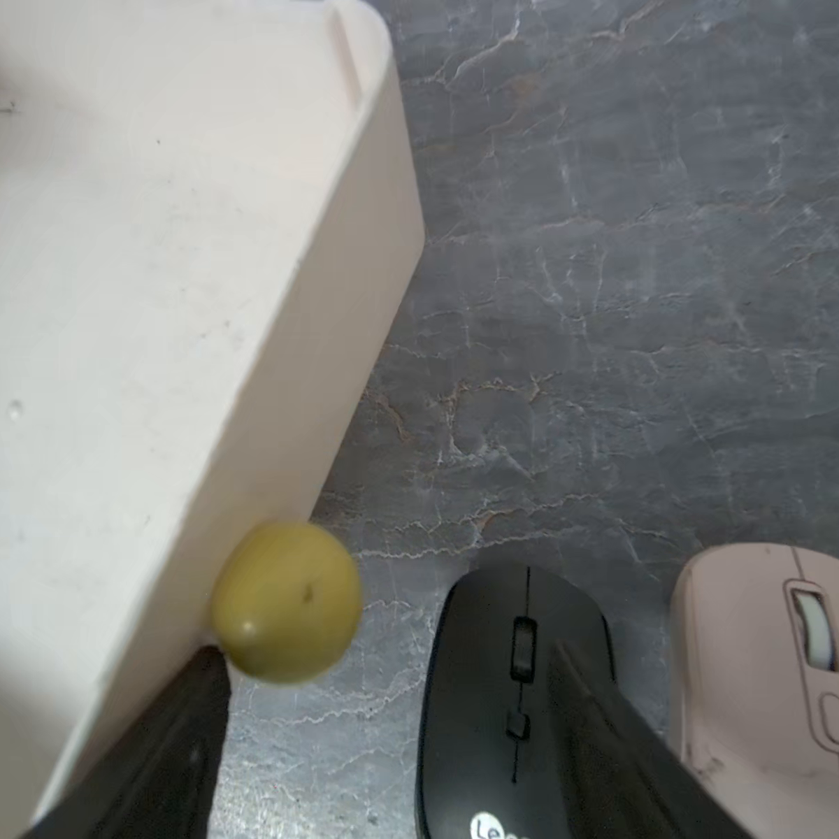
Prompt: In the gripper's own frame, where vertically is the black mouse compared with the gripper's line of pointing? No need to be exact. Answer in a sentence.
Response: Looking through the wrist camera, the vertical separation between the gripper's forward line and the black mouse is 6 centimetres down.

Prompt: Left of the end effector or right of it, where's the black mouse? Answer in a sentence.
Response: Compared with the jaws, the black mouse is off to the right.

